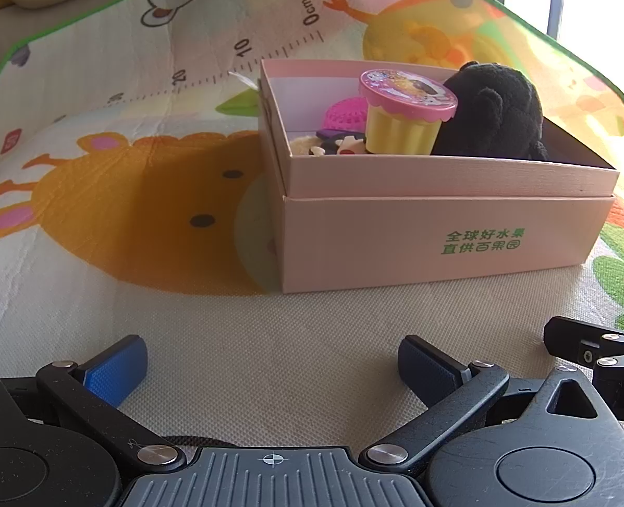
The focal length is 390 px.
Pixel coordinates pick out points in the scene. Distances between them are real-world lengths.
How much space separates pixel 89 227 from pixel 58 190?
60 mm

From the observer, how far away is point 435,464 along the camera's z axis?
0.194 feet

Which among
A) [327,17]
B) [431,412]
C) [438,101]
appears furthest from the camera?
[327,17]

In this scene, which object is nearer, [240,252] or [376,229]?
[376,229]

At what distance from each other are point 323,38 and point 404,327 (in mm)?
409

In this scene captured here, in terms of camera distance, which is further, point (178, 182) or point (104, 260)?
point (178, 182)

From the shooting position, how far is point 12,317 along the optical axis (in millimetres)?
148

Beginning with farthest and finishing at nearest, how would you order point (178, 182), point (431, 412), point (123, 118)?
point (123, 118)
point (178, 182)
point (431, 412)

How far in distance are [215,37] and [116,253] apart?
42.7cm

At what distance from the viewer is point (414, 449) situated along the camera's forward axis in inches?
2.59

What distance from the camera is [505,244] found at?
0.601 feet

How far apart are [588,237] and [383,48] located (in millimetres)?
340

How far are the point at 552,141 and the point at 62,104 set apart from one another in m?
0.648

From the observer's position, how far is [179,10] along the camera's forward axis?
0.512 metres

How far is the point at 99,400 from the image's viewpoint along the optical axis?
0.074 metres

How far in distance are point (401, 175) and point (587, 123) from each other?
389mm

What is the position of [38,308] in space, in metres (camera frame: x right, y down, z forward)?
(-0.133, 0.028, 0.156)

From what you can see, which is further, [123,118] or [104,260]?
[123,118]

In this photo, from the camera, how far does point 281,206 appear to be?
0.155 m

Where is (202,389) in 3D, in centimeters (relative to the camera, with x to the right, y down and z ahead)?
(-4.1, 5.2, 14.0)

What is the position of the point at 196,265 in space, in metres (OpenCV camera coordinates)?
(-0.059, 0.006, 0.194)

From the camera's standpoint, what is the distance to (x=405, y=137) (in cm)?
19.6

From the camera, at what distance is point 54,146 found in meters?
0.295
